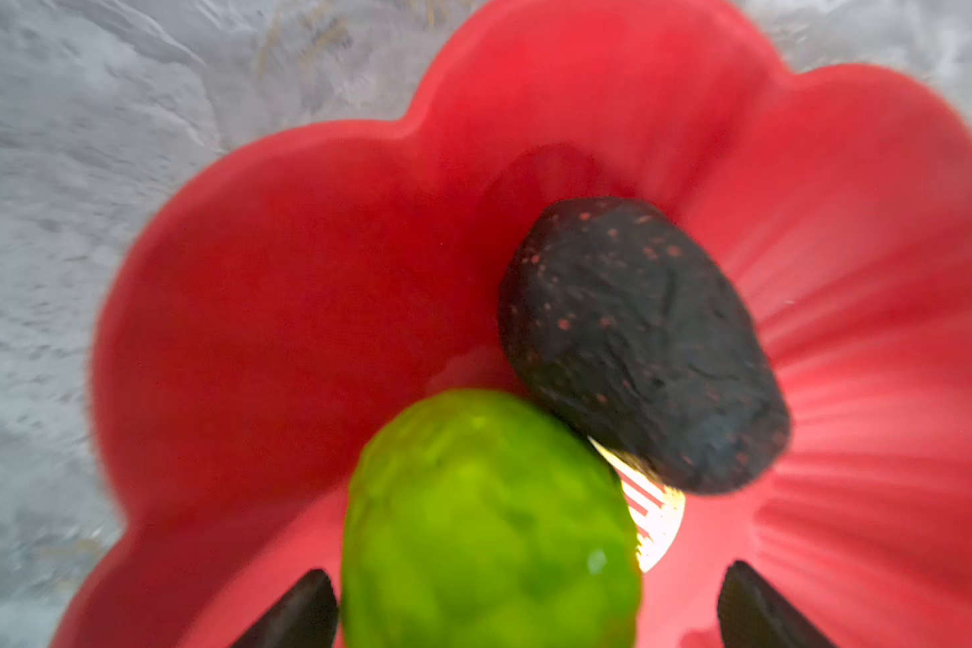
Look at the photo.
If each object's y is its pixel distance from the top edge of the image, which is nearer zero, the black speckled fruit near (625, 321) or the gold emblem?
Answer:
The black speckled fruit.
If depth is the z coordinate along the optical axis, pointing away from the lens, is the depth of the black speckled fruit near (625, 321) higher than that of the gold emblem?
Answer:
No.
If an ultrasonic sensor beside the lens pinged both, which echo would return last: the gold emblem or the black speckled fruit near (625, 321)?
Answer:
The gold emblem.
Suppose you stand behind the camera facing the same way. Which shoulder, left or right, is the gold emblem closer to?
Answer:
Right.
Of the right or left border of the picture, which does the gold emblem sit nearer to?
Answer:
Right.
